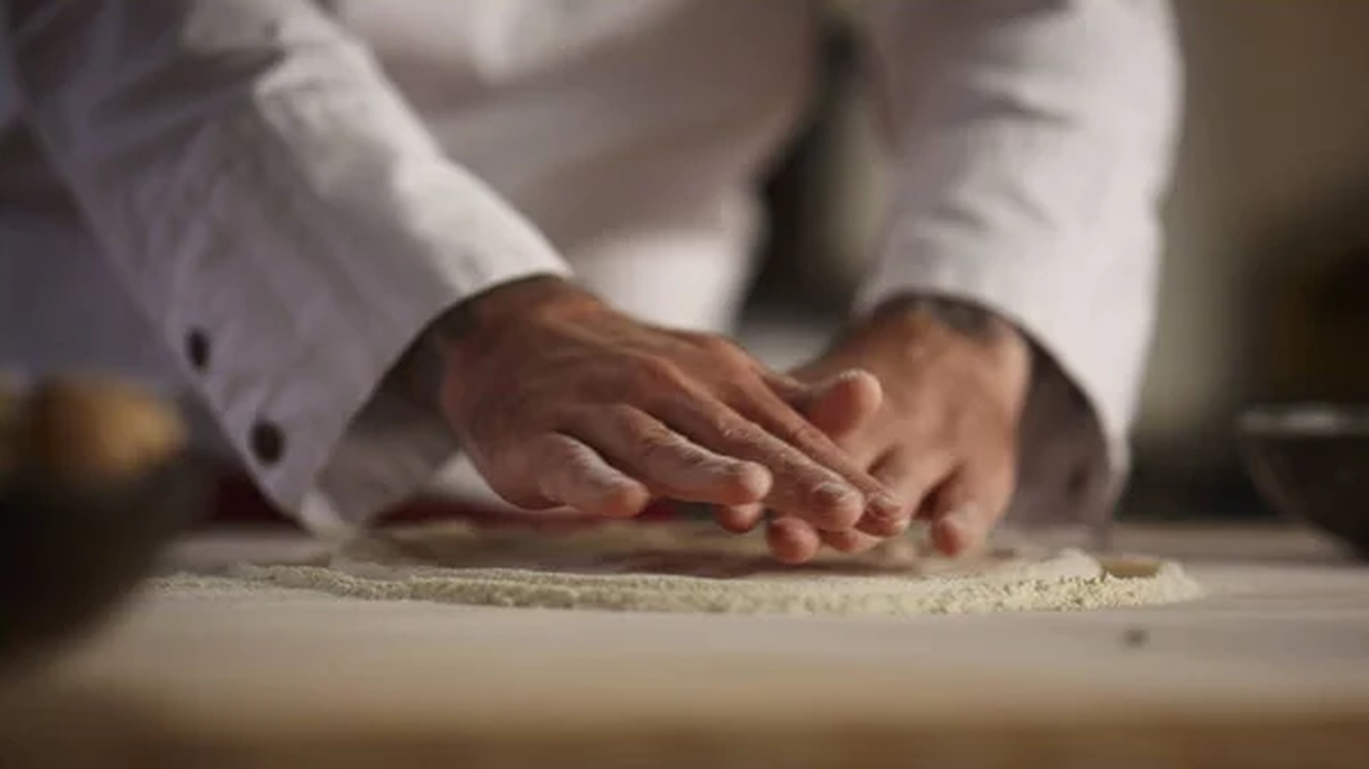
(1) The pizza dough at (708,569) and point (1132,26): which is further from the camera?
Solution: Point (1132,26).
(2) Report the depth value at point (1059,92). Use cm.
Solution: Roughly 135.8 cm.
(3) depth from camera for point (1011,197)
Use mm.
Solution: Roughly 1314 mm from the viewpoint.
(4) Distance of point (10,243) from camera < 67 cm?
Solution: No
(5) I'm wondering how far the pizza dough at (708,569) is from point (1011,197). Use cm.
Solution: I'd say 38.8 cm.
